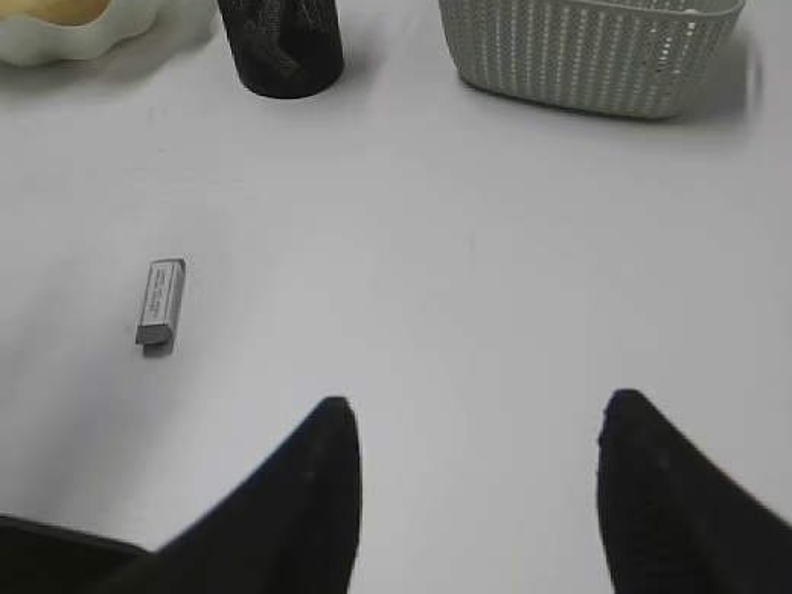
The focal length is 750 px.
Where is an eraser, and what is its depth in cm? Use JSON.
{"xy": [160, 303], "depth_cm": 39.6}
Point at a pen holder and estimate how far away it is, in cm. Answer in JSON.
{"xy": [277, 29], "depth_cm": 48.5}
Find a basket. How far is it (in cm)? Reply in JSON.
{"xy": [587, 38], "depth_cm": 46.6}
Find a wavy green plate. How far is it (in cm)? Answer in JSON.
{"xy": [107, 29], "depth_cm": 51.8}
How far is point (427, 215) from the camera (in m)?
0.455
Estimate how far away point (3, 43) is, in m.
0.498
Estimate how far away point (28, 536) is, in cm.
33.5
